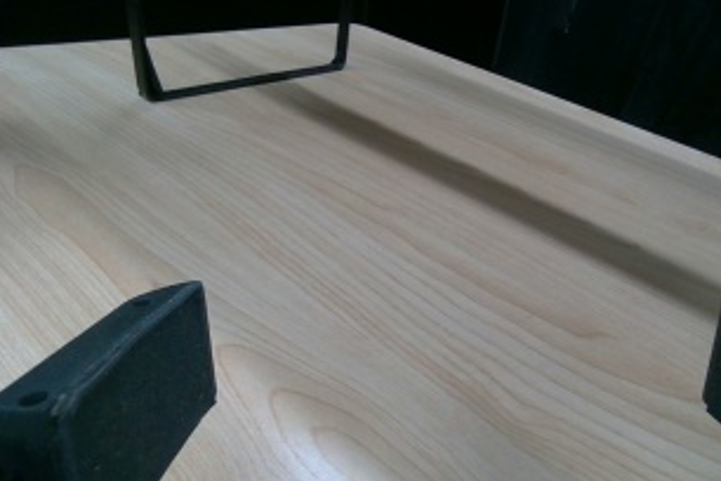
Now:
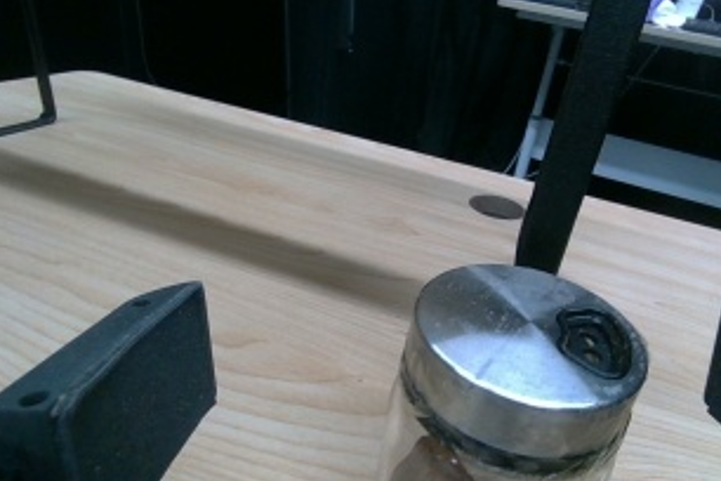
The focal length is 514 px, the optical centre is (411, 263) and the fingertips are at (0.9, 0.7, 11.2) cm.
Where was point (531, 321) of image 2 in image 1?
out of view
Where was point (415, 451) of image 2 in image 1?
out of view
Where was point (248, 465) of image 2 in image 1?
out of view
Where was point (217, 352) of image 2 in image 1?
[566, 340]
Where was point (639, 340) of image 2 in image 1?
out of view
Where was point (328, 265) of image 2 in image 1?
[650, 263]
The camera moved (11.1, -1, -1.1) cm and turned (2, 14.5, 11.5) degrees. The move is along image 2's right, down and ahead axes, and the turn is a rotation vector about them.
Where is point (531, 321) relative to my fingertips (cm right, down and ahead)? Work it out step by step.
In image 1: out of view, so can't triangulate
Depth by eye: about 12.1 cm
Right of the camera = (x - centre x) * depth / focal length = (531 - 411) * 12.1 / 514 = 2.8 cm
Down from the camera = (y - centre y) * depth / focal length = (321 - 263) * 12.1 / 514 = 1.4 cm
From the fingertips = (right, down, depth) - fingertips = (2.8, 1.4, 12.1) - (0.9, 0.7, 11.2) = (1.9, 0.7, 0.9) cm
If I closed now, would that point be between the fingertips? maybe
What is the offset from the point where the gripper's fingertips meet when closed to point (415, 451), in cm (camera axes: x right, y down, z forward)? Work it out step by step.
In image 1: out of view, so can't triangulate
Depth by eye: about 12.1 cm
Right of the camera = (x - centre x) * depth / focal length = (415 - 411) * 12.1 / 514 = 0.1 cm
Down from the camera = (y - centre y) * depth / focal length = (451 - 263) * 12.1 / 514 = 4.4 cm
From the fingertips = (right, down, depth) - fingertips = (0.1, 4.4, 12.1) - (0.9, 0.7, 11.2) = (-0.8, 3.7, 0.9) cm
If I closed now, would that point be between the fingertips? no
